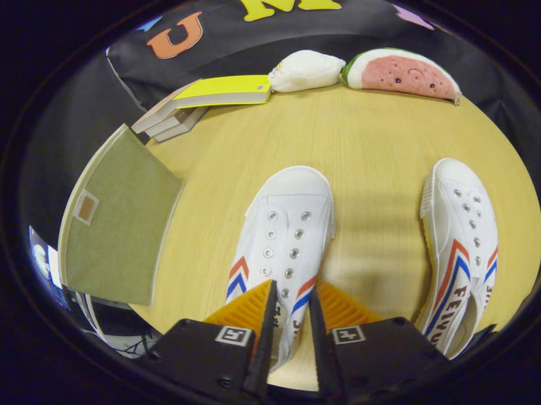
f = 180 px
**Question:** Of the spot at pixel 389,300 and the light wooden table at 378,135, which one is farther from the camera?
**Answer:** The light wooden table at 378,135

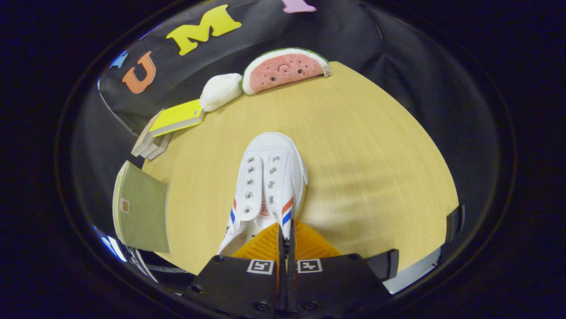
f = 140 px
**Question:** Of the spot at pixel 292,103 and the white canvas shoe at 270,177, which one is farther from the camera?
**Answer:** The spot at pixel 292,103

